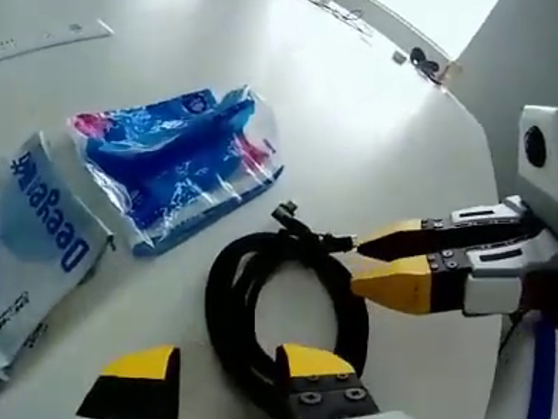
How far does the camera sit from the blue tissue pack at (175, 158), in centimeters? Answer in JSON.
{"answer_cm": 17.3}

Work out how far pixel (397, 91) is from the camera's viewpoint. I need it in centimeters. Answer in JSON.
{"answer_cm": 61.3}

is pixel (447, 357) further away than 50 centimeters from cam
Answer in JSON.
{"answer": false}

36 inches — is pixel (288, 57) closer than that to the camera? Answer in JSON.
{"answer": true}

